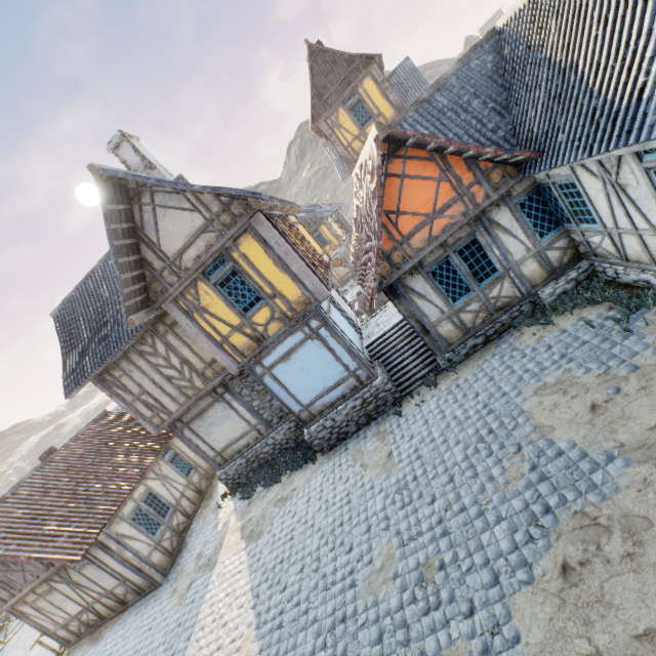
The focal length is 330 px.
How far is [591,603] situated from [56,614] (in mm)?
17582

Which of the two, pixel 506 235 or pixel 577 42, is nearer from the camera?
pixel 577 42

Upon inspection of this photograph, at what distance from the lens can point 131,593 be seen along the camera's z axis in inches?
472

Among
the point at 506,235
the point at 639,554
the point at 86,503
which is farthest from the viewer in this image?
the point at 86,503

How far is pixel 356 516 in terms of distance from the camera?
7.91 m

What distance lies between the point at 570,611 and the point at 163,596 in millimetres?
12444

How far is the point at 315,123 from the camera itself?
738 inches

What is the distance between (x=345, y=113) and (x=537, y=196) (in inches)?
543

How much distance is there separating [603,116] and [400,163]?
12.1 feet

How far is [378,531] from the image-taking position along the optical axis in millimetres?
7117

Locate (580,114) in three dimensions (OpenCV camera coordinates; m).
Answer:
(4.56, -3.86, 5.92)

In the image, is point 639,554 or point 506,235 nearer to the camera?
point 639,554

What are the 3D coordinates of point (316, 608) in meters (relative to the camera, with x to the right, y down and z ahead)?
(-0.24, 5.75, 6.73)

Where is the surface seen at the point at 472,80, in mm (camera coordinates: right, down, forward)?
(3890, -6686, 8859)

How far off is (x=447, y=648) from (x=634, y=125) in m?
8.09

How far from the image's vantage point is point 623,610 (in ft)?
12.7

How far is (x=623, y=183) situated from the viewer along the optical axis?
6.02 metres

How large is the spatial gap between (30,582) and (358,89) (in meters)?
25.7

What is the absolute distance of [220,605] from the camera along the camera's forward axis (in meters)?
8.80

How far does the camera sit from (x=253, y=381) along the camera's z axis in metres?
12.2

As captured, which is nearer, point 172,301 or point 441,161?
point 441,161

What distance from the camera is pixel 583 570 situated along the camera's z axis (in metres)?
4.37

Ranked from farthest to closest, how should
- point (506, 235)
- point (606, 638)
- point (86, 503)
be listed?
point (86, 503) > point (506, 235) > point (606, 638)
